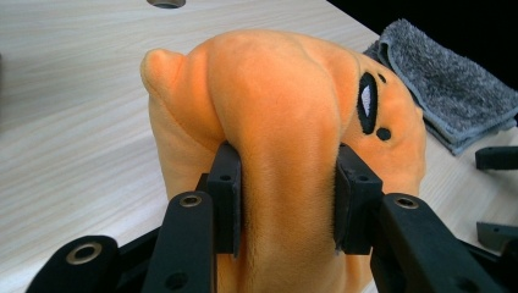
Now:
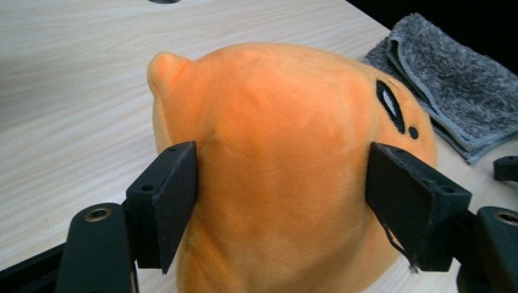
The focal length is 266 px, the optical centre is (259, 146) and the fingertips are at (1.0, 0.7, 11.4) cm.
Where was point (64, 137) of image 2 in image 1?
[80, 130]
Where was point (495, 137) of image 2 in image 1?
[476, 130]
